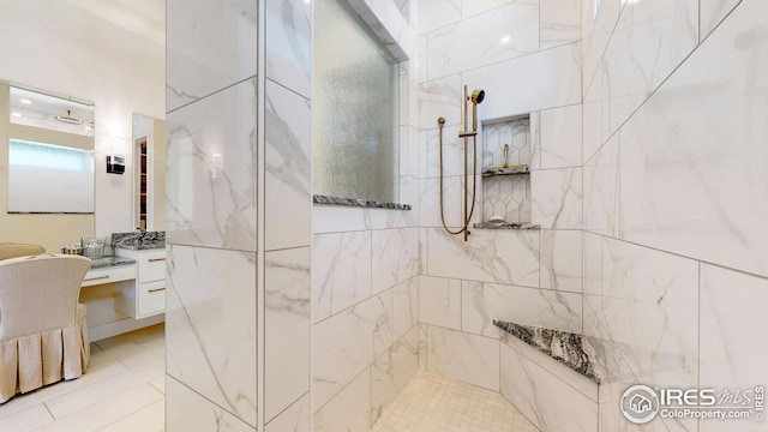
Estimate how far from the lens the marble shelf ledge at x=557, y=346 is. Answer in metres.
1.401 m
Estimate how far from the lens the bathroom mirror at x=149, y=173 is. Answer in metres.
2.491 m
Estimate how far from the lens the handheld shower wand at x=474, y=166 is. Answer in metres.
1.714 m
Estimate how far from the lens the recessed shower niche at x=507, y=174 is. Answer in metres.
1.721 m
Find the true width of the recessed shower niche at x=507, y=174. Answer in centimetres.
26.3 cm
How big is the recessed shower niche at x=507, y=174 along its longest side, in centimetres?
60.6 cm
